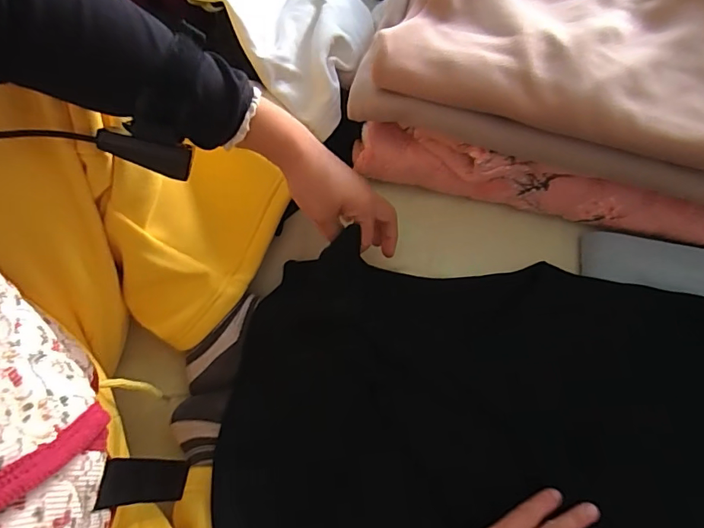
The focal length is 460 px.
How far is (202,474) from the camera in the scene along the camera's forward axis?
1.521ft

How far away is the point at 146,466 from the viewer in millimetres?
392

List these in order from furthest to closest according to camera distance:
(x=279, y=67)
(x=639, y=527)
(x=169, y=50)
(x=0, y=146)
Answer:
(x=279, y=67), (x=639, y=527), (x=0, y=146), (x=169, y=50)

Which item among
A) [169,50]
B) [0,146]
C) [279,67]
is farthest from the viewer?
[279,67]

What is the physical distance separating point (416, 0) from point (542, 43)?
147 millimetres

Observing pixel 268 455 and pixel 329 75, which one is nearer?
pixel 268 455

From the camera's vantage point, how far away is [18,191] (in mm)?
381

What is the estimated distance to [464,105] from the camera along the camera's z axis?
41.5 cm

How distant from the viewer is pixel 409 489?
454 mm

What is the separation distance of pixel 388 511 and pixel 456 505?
0.064 metres

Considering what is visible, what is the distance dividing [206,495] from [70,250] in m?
0.253

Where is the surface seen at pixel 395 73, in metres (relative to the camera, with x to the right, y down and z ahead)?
(0.042, -0.177, 0.416)

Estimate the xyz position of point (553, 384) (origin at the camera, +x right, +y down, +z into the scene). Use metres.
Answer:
(0.210, 0.124, 0.474)

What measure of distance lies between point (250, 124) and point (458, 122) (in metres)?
0.194

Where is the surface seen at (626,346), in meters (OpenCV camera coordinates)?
(0.282, 0.084, 0.459)

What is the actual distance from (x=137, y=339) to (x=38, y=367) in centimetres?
28.3

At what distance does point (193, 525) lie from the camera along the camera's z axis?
0.433 metres

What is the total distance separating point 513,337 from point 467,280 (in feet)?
0.253

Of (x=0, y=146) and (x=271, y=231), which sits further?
(x=271, y=231)

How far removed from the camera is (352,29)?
0.540 meters

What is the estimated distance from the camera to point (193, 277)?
0.477 metres

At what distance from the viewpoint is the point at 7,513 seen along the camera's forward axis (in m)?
0.194
